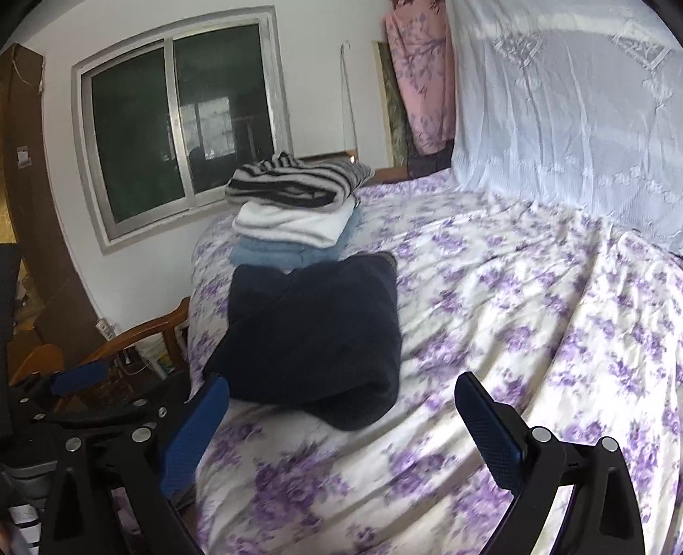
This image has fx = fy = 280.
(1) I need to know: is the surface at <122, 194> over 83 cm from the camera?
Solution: yes
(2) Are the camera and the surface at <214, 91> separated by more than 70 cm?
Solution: yes
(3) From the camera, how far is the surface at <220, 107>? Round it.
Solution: 121 cm
